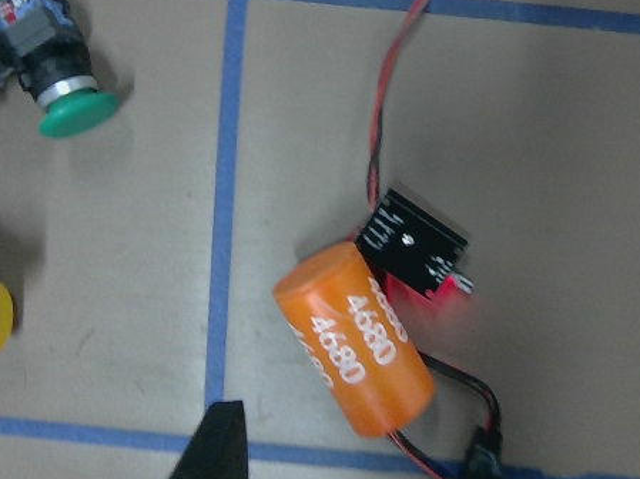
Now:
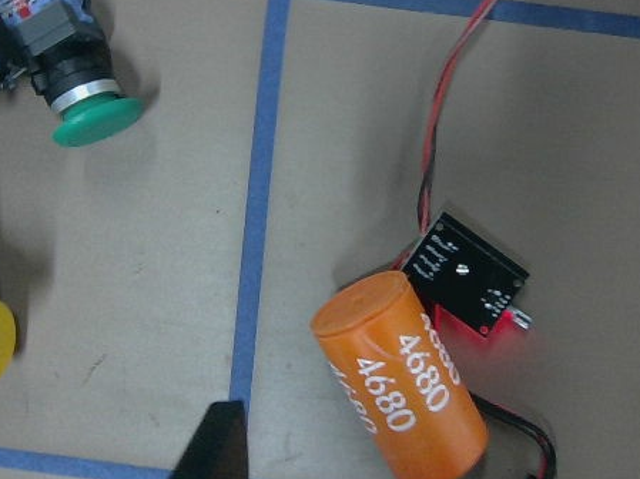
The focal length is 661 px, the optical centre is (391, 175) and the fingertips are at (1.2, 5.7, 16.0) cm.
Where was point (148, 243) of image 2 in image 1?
[129, 225]
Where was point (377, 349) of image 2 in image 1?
[328, 308]
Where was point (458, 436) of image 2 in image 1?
[406, 388]
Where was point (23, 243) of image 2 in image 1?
[17, 228]
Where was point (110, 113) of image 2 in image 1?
[89, 106]
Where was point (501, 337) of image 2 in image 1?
[445, 300]
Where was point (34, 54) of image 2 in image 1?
[21, 55]
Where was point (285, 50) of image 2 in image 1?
[245, 46]
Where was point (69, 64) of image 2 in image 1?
[51, 63]
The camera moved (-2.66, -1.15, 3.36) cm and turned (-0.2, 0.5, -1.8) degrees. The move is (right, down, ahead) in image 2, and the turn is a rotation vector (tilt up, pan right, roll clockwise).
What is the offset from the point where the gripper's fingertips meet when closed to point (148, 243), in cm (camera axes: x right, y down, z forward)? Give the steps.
In image 1: (129, 225)
Lens distortion: small
Corrected for the turn = (129, 225) rotated by (0.2, -0.5, 1.8) degrees = (121, 214)
Disparity in y = 214 − 243 = -29 px
Pixels from centre = 214 − 175 = 39 px
Depth = (focal length × move down − pixels from centre × move ahead) ÷ disparity = (661 × (-1.15) − 39 × 3.36) ÷ (-29) = (-760.15 − 131.04) ÷ (-29) = -891.19 ÷ (-29) = 30.7 cm
Right of the camera = (x − centre x) × depth ÷ focal length = (148 − 391) × 30.7 ÷ 661 = -11.3 cm
Down from the camera = (y − centre y) × depth ÷ focal length = (243 − 175) × 30.7 ÷ 661 = 3.2 cm
From the fingertips = (right, down, depth) − fingertips = (-11.3, 3.2, 30.7) − (1.2, 5.7, 16.0) = (-12.5, -2.5, 14.7) cm
Between the fingers? no
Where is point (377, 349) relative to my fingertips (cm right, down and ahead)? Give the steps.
In image 1: (328, 308)
Lens distortion: small
Corrected for the turn = (328, 308) rotated by (0.2, -0.5, 1.8) degrees = (318, 304)
Disparity in x = 318 − 377 = -59 px
Pixels from centre = 318 − 391 = -73 px
Depth = (focal length × move right − pixels from centre × move ahead) ÷ disparity = (661 × (-2.66) − (-73) × 3.36) ÷ (-59) = (-1758.26 − (-245.28)) ÷ (-59) = -1512.98 ÷ (-59) = 25.6 cm
Right of the camera = (x − centre x) × depth ÷ focal length = (377 − 391) × 25.6 ÷ 661 = -0.5 cm
Down from the camera = (y − centre y) × depth ÷ focal length = (349 − 175) × 25.6 ÷ 661 = 6.7 cm
From the fingertips = (right, down, depth) − fingertips = (-0.5, 6.7, 25.6) − (1.2, 5.7, 16.0) = (-1.7, 1.0, 9.6) cm
Between the fingers? no
